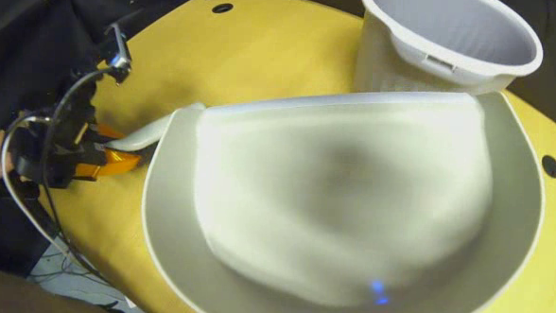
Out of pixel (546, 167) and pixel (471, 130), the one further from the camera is pixel (546, 167).
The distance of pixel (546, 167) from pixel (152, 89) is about 0.801 m.
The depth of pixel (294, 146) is 0.180 m.
